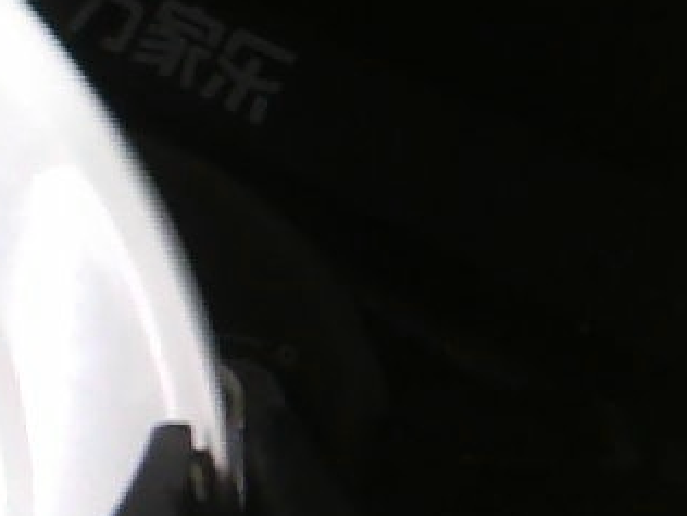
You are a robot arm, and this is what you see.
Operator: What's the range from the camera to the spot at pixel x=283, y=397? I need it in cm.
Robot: 18.3
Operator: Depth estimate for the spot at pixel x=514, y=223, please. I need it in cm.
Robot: 18.6
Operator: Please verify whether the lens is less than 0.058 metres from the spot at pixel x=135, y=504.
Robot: no
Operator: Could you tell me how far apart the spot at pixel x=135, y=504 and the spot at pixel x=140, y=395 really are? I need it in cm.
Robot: 3.0
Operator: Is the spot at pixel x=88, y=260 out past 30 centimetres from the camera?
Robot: no
